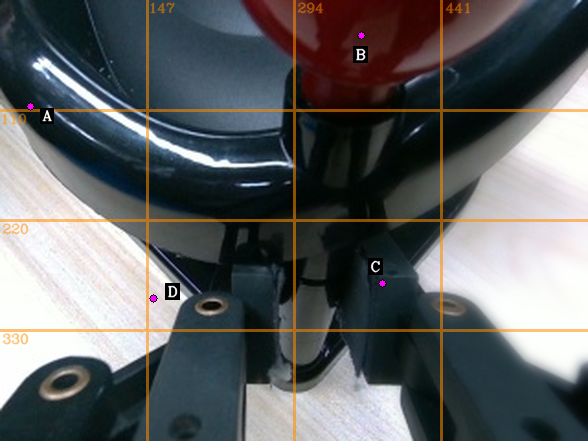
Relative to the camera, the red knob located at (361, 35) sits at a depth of 3.8 cm.
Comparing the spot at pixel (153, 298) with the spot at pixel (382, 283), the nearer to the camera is the spot at pixel (382, 283).
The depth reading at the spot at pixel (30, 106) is 6.6 cm.
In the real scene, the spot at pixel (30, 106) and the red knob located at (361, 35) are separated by 5.9 cm, point to point.
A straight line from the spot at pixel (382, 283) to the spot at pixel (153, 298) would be 11.4 cm long.
